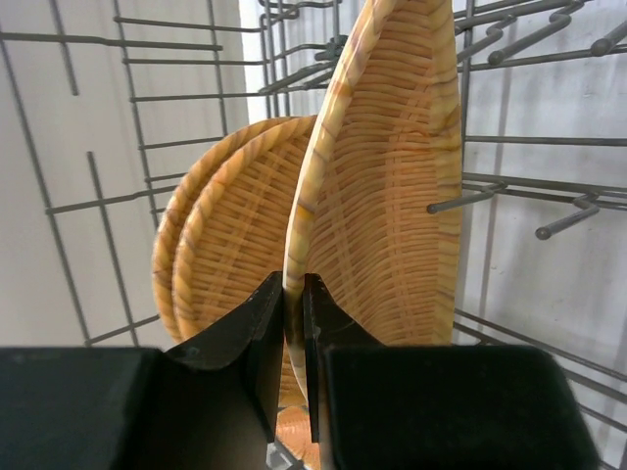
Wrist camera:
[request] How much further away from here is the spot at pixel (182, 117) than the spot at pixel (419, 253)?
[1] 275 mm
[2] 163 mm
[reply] [1] 275 mm
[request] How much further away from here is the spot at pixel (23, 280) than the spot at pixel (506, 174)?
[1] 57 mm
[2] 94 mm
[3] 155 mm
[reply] [3] 155 mm
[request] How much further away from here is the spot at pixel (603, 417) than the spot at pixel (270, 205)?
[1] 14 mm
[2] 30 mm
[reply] [2] 30 mm
